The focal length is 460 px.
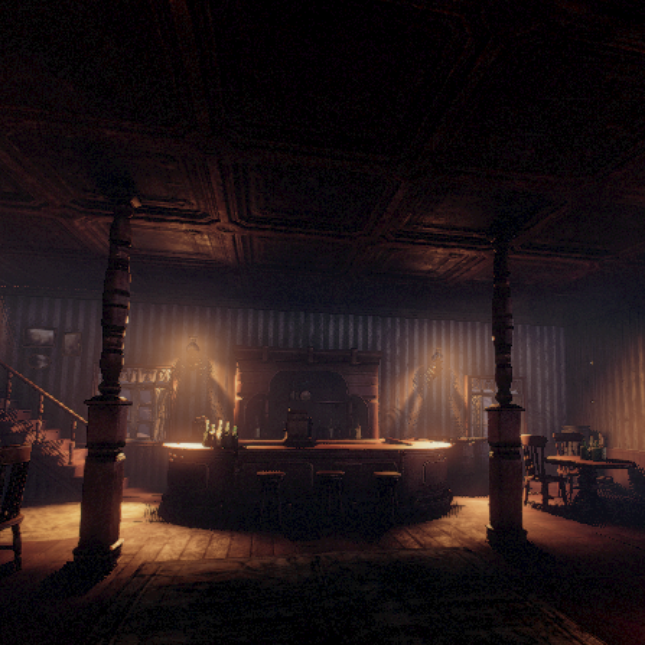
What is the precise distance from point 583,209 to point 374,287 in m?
4.26

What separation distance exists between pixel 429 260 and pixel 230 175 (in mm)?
3524

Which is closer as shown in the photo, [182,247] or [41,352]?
[182,247]

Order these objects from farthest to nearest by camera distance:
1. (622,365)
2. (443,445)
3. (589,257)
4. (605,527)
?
(622,365) → (443,445) → (589,257) → (605,527)

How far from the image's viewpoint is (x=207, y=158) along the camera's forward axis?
15.3ft

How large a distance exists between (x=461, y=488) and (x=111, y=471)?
6549 millimetres

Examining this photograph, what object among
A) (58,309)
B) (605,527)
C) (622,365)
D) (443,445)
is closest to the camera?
(605,527)

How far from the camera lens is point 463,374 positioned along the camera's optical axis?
10.6 m

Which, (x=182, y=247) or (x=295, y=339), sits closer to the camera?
(x=182, y=247)

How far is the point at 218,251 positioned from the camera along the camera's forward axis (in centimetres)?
729

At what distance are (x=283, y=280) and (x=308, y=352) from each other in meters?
1.78

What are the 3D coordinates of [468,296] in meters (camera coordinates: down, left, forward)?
(-0.51, -3.02, 9.35)

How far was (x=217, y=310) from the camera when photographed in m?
10.2

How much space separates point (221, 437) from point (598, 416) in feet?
26.6

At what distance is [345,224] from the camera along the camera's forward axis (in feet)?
19.8

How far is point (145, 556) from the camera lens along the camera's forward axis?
494 centimetres

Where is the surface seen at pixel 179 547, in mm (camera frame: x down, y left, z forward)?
(2586, 1618, 5233)

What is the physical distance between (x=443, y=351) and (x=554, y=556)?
6.25m

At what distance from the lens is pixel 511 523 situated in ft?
16.7

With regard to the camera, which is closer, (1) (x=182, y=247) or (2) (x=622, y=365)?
(1) (x=182, y=247)

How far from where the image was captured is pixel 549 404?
35.3ft

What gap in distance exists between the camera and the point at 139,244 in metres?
7.13

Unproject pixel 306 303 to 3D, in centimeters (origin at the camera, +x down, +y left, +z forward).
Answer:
(-38, 31, 1040)
